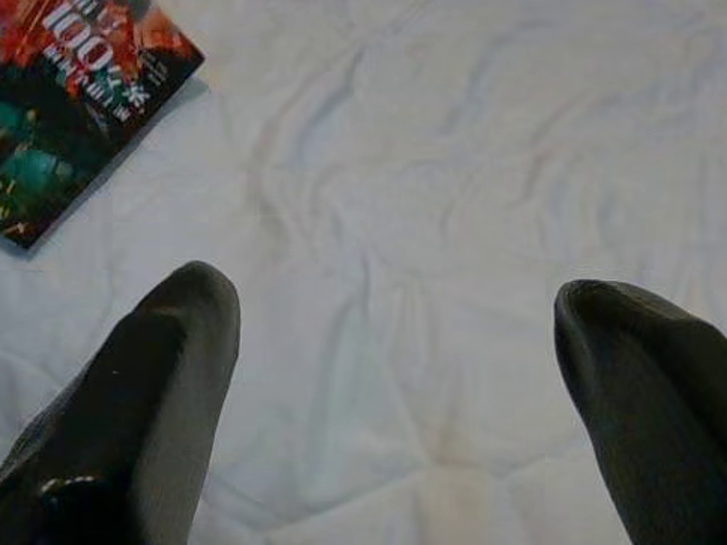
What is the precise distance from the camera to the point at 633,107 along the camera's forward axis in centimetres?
50.0

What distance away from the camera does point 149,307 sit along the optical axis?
0.267ft

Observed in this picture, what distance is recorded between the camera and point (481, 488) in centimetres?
28.0

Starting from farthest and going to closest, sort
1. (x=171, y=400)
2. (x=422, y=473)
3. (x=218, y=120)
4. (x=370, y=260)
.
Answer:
(x=218, y=120)
(x=370, y=260)
(x=422, y=473)
(x=171, y=400)

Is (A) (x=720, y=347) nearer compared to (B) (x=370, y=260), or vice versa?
(A) (x=720, y=347)

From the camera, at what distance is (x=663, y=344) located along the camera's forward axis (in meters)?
0.075

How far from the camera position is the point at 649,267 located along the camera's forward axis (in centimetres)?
36.5

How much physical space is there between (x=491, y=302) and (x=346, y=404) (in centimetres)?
9.9

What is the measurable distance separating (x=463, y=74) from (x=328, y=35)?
0.127 m

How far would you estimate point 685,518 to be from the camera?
70 mm

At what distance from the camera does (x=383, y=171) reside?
0.405 meters

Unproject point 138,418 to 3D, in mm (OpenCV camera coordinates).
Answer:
(-23, 15, 62)

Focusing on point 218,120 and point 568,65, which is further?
point 568,65

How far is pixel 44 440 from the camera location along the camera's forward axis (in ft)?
0.199

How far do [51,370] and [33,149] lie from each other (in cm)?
12.7

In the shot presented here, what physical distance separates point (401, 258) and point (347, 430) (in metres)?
0.105

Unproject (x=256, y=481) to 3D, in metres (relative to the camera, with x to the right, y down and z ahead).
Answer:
(-0.050, 0.096, 0.285)

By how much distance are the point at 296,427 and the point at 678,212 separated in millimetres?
287

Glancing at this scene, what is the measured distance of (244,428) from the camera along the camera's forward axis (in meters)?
0.292

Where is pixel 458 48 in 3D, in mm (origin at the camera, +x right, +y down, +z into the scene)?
(86, -203, 546)

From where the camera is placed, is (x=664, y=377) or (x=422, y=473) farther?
(x=422, y=473)

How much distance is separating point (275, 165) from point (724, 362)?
13.79 inches

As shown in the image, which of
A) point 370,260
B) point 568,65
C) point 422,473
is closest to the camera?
point 422,473
